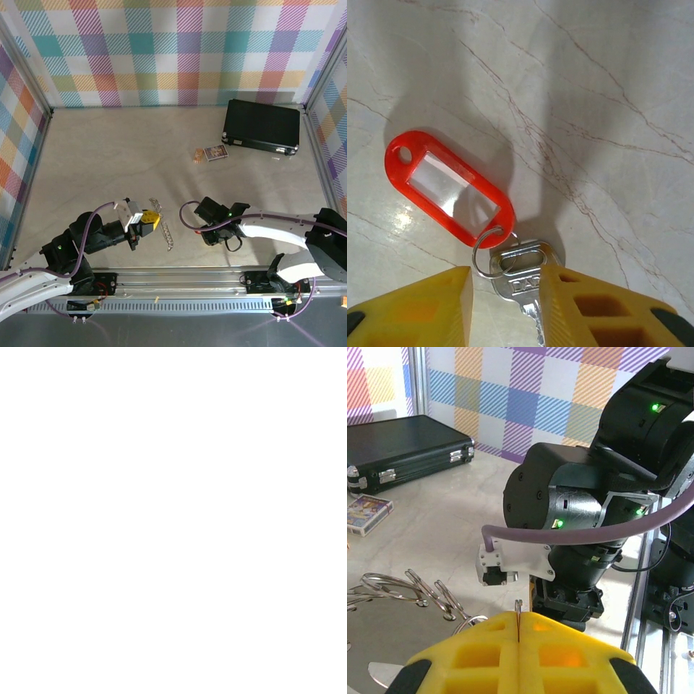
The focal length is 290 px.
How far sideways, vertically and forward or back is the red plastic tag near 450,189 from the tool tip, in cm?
1.9 to the left, 2.5 up, 1.6 forward
